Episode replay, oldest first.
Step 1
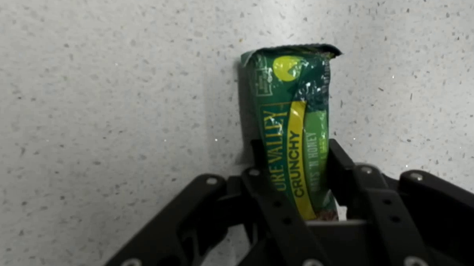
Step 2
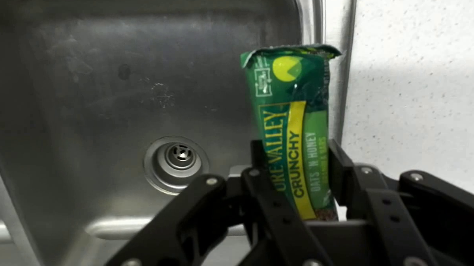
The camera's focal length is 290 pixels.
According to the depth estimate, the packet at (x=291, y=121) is 141 mm from the camera.
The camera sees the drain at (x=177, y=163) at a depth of 527 mm.
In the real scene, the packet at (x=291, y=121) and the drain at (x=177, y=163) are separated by 414 mm, point to point.
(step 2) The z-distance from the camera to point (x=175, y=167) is 530 mm.
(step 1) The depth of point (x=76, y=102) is 154 mm.
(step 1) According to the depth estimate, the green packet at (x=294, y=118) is 144 mm from the camera.
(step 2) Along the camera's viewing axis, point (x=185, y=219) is 98 mm out.
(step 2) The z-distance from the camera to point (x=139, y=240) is 88 mm.
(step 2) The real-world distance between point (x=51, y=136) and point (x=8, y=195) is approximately 103 mm.
